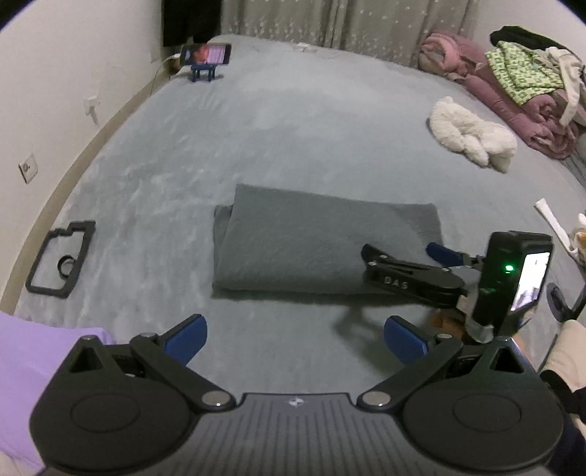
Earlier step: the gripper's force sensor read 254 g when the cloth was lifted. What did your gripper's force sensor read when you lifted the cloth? 254 g
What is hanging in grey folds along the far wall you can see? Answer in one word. curtain
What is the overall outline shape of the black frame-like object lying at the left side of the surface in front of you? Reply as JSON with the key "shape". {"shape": "rectangular"}
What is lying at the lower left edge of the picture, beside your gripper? a light purple cloth
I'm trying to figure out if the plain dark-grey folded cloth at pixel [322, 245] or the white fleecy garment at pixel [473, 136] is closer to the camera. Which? Between the plain dark-grey folded cloth at pixel [322, 245] and the white fleecy garment at pixel [473, 136], the lens is nearest to the plain dark-grey folded cloth.
